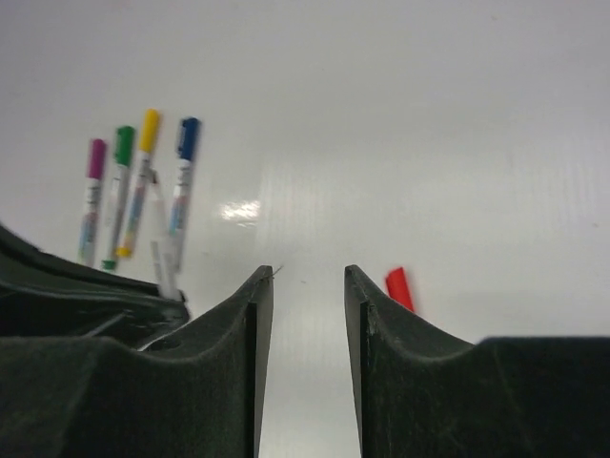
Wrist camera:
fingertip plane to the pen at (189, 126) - 20.3 cm
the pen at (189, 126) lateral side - left
